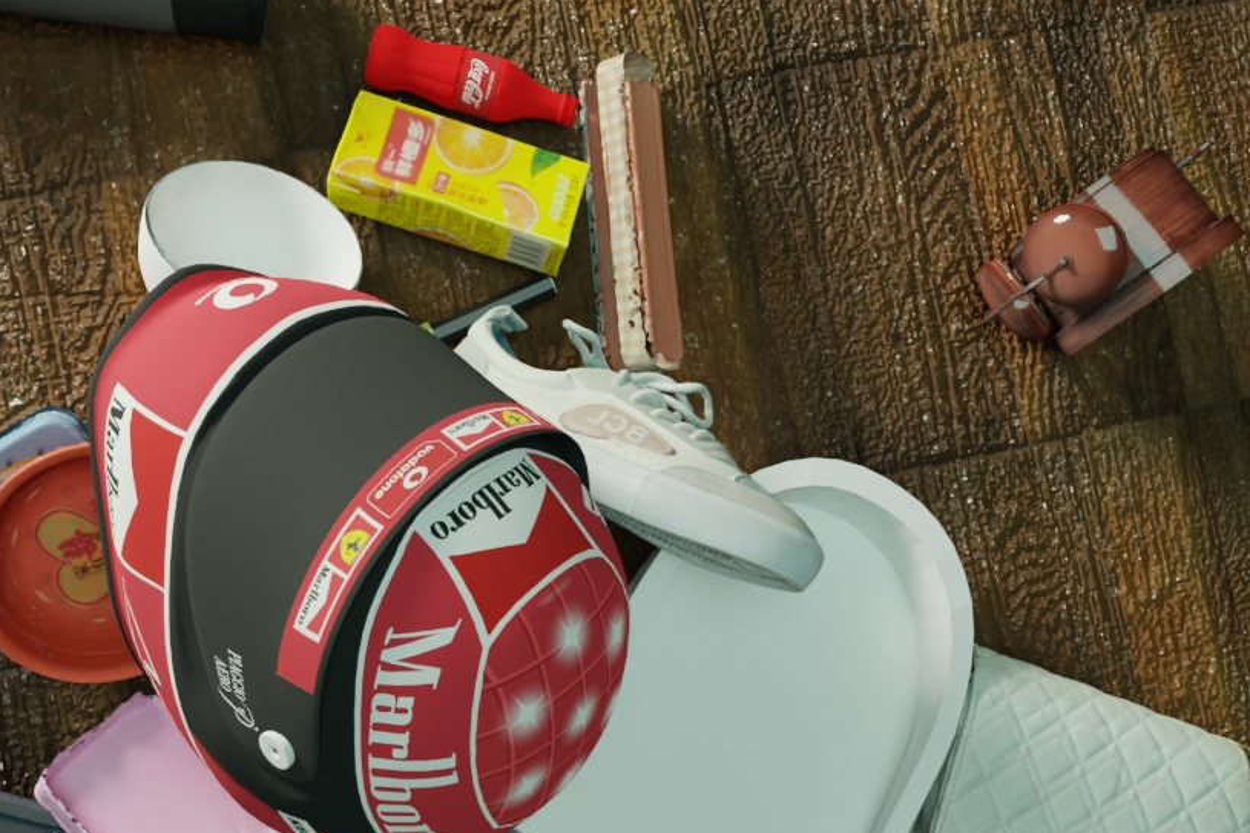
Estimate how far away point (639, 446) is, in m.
0.685
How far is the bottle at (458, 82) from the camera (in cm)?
79.6
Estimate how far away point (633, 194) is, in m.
0.782
